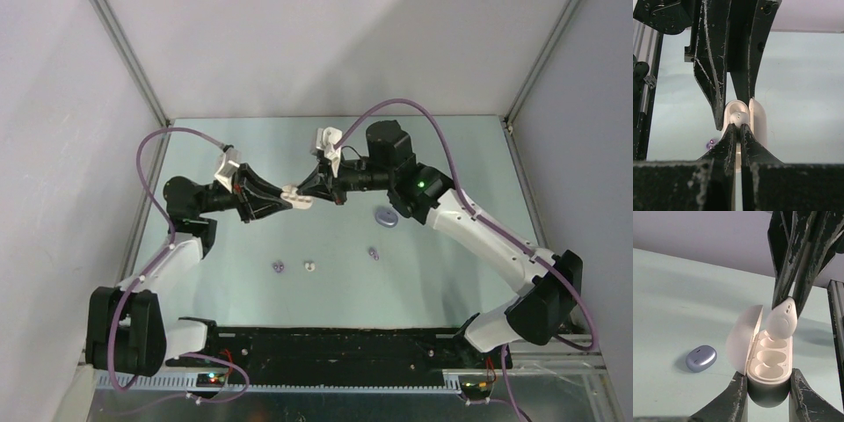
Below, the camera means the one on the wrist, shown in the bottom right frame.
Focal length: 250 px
estimated width of the purple case at 701,358 (millimetres): 63
the white charging case at 771,360 depth (from camera) (millimetres): 135
